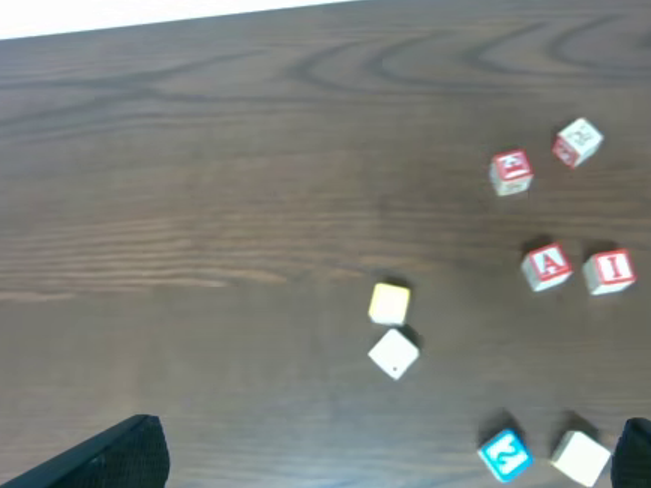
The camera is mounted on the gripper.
Input: Can you tell me whether the gripper should move up or down in the image to get away from the plain pale block at pixel (581, 457)?
Output: Up
Input: If the robot picked up the plain pale block at pixel (581, 457), which way would it have to carry it in the image to reach the red-bordered cube at pixel (548, 269), down or up?
Output: Up
Input: Would 50cm of travel straight ahead put the fingertips further forward than the plain pale block at pixel (581, 457)?
Output: Yes
Input: From the camera's perspective, does the hand sit right or left of the plain pale block at pixel (581, 457)?
Output: Left
Input: left or right: the red-bordered cube at pixel (548, 269) position relative to gripper in the image?
Output: Right
